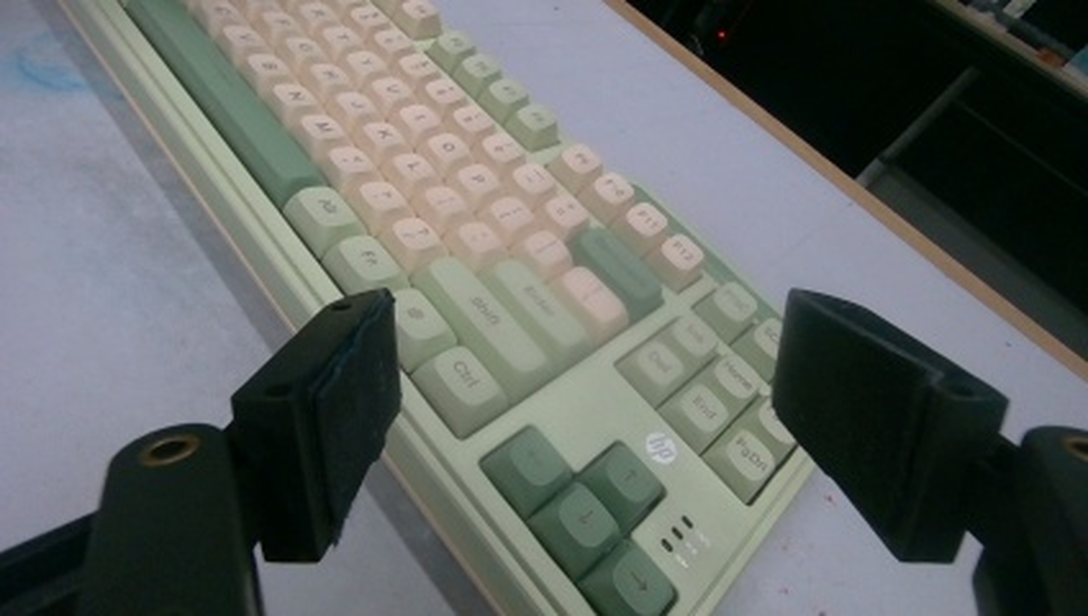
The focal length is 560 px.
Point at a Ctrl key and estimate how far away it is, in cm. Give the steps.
Location: (455, 381)
Edge pixels: (436, 357), (486, 423)
Span in the image = sqrt((486 - 436)^2 + (423 - 357)^2) = 83 px
Real span ≈ 2.2 cm
Distance = focal length * real span / span in the image = 560 * 2.2 / 83 = 14.8 cm
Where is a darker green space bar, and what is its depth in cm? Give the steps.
Location: (270, 152)
Edge pixels: (204, 109), (243, 79)
Span in the image = sqrt((243 - 204)^2 + (109 - 79)^2) = 49 px
Real span ≈ 1.7 cm
Distance = focal length * real span / span in the image = 560 * 1.7 / 49 = 19.4 cm
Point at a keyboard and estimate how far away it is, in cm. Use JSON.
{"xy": [599, 463], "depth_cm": 15.3}
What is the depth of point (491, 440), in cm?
14.9
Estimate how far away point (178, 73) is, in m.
0.196
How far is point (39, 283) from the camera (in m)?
0.154
